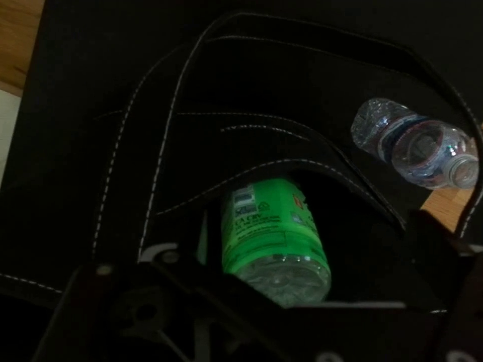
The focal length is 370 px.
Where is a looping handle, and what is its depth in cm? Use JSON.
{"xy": [473, 125], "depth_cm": 23.9}
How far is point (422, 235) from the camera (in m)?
0.144
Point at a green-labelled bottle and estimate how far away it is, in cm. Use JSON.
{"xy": [274, 225], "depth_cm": 22.7}
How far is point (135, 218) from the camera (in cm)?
21.0
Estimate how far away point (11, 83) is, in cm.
86.1
